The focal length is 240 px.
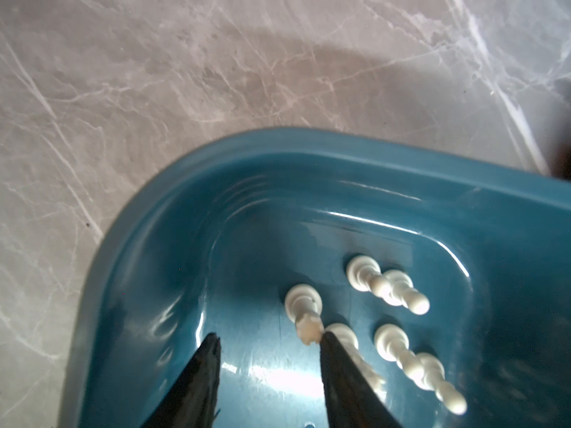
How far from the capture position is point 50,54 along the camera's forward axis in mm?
108

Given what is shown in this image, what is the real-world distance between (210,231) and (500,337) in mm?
137

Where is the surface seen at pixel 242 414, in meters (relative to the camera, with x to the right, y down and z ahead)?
(-0.023, 0.096, 0.123)

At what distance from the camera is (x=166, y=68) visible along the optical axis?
112 millimetres

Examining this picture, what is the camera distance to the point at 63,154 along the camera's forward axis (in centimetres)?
11.1

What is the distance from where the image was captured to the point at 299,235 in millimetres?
117

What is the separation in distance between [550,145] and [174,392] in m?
0.192

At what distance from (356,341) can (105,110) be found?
0.537ft

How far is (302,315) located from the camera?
4.22 inches

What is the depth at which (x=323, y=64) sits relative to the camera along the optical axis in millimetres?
118

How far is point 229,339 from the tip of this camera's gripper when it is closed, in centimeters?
3.4

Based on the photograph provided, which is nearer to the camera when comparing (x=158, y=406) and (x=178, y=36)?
(x=158, y=406)

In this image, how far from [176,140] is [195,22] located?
54mm

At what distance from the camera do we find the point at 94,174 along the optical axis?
0.371 ft

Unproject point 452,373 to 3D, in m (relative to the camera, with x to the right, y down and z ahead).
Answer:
(0.083, 0.074, 0.126)

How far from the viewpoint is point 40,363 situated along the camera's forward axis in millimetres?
117

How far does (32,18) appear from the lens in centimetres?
10.6

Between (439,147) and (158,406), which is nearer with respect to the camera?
(158,406)

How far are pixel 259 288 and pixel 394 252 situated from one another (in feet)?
0.221

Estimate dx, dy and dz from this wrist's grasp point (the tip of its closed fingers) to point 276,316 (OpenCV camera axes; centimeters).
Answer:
(0.2, -0.2, 2.5)

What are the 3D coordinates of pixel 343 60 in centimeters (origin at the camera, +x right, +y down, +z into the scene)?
(2.8, -7.1, 11.9)

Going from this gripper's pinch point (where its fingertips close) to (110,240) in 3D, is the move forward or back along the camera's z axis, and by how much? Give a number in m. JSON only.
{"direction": "back", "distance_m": 0.042}

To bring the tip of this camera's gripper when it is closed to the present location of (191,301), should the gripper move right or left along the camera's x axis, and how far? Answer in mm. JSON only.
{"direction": "left", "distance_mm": 37}

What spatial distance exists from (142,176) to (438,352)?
169 mm

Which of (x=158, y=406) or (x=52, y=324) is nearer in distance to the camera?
(x=158, y=406)
